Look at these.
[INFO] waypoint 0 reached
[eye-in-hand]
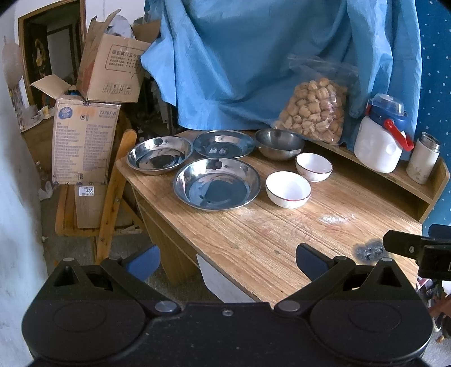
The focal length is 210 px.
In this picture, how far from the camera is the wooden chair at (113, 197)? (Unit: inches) 26.1
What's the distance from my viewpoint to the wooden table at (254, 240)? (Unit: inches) 13.0
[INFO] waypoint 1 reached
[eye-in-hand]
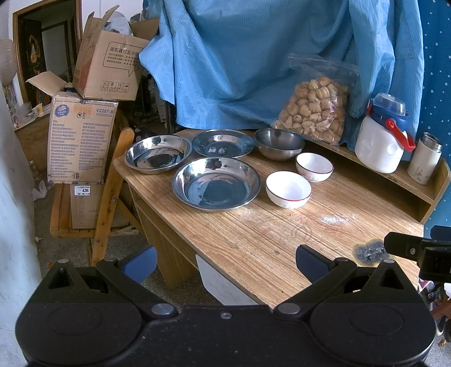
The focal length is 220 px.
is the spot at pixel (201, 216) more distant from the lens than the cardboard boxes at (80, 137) no
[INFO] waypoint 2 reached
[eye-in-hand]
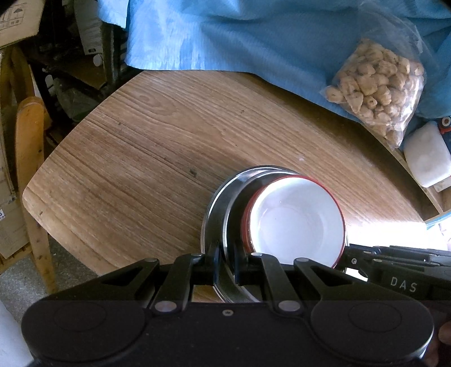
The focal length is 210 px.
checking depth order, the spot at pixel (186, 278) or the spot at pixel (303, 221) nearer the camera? spot at pixel (186, 278)
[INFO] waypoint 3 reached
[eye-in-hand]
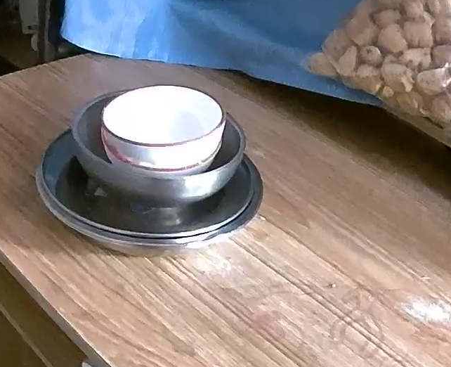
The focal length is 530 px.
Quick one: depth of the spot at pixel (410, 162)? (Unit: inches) 21.6
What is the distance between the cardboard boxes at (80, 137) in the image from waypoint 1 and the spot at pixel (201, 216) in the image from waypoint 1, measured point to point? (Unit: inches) 18.2
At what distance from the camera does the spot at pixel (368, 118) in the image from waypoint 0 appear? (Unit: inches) 13.6
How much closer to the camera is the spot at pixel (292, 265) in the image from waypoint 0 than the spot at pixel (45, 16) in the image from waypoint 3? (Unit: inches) 11.9
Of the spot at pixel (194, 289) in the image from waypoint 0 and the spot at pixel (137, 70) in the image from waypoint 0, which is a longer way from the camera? spot at pixel (194, 289) in the image from waypoint 0
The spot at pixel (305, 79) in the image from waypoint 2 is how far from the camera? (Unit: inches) 11.1
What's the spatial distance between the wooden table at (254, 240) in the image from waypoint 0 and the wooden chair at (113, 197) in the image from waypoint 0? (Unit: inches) 22.0
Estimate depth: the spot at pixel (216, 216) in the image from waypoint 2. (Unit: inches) 6.8
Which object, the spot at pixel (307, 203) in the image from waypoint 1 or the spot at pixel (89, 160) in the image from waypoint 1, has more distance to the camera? spot at pixel (89, 160) in the image from waypoint 1
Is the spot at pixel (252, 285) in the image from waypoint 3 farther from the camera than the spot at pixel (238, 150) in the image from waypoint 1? no
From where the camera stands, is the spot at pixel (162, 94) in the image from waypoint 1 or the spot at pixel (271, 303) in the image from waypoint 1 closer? spot at pixel (271, 303) in the image from waypoint 1
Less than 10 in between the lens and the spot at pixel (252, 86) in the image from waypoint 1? no
